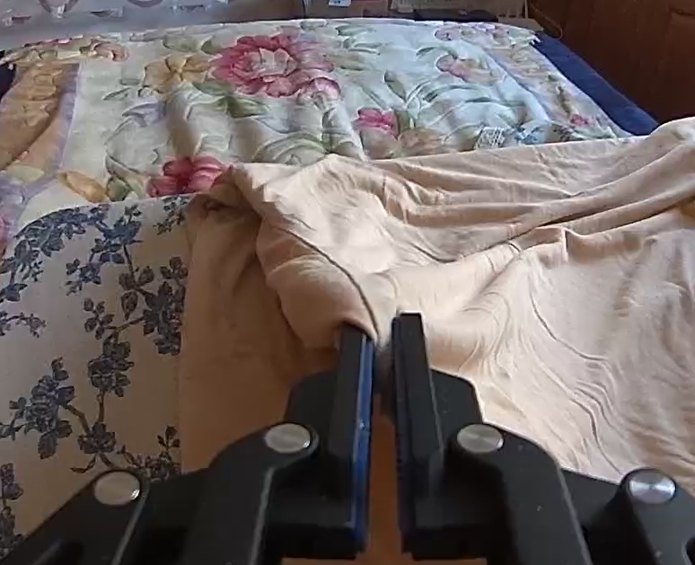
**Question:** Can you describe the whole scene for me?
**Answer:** A black two-fingered gripper is at a bunched-up fold of plain peach-coloured cloth. The cloth lies over patterned fabrics, with a colourful floral one stretching out behind it. There is a brown wooden-looking surface at the top right.

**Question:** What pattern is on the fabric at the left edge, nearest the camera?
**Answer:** It has dark blue flowers and leaves on branching stems over a pale background.

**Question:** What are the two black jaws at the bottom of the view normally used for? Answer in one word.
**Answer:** Gripping

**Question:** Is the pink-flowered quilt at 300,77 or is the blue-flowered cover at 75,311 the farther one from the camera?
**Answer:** the pink-flowered quilt

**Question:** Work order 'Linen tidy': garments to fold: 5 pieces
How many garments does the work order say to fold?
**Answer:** 5 pieces

